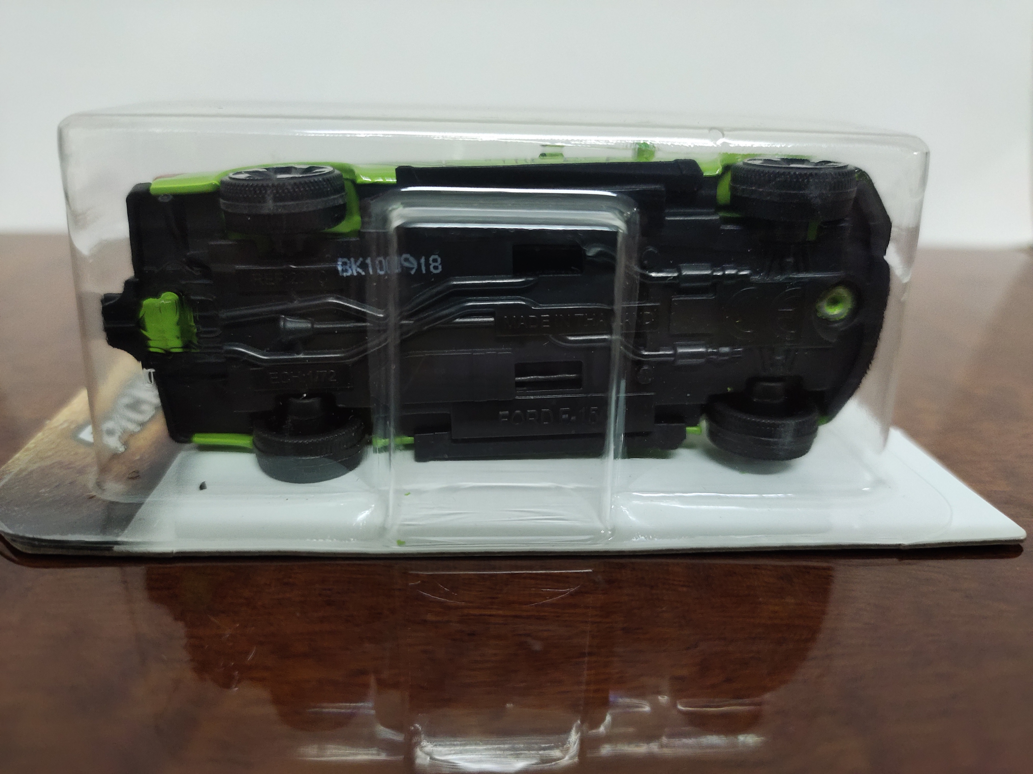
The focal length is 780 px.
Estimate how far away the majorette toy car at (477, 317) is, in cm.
8.3
